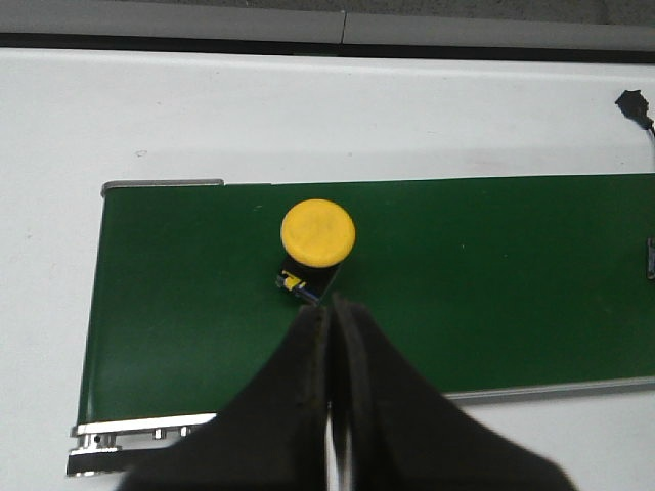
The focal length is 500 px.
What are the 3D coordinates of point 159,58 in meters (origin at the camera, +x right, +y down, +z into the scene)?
(-0.160, -0.155, 0.478)

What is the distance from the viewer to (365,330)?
10.3 cm

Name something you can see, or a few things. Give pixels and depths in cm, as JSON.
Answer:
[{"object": "yellow button", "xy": [318, 247], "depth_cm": 26.5}]

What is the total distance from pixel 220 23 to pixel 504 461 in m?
0.474

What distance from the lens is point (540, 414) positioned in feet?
1.205

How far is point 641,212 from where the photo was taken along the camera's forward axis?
369mm

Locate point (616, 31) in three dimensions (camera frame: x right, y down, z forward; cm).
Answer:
(28.2, -18.7, 49.4)

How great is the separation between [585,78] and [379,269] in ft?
1.161

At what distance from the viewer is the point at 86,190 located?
1.341ft

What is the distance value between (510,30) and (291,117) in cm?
23.1

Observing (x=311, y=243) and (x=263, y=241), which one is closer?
(x=311, y=243)

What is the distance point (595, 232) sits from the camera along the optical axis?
35.8cm

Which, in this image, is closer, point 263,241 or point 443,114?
point 263,241

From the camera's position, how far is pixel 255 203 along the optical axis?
34.2cm

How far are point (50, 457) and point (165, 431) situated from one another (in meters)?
0.104

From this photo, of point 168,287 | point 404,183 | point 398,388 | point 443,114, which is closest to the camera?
point 398,388

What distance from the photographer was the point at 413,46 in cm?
51.9

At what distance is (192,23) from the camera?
46.4cm
